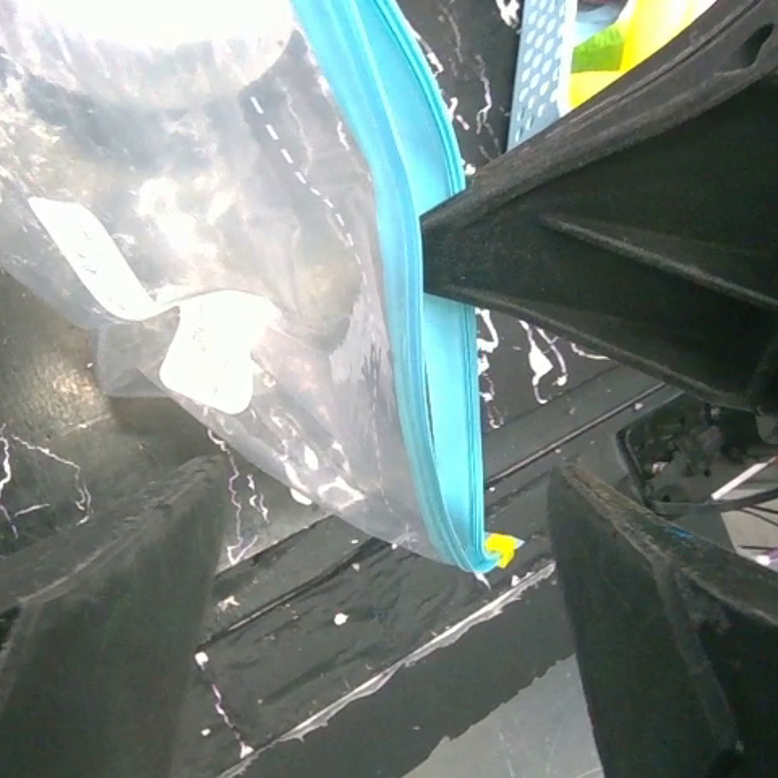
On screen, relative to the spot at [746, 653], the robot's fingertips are higher.
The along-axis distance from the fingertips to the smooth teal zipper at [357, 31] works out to 1.6 in.
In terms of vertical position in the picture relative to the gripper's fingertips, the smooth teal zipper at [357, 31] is further up.
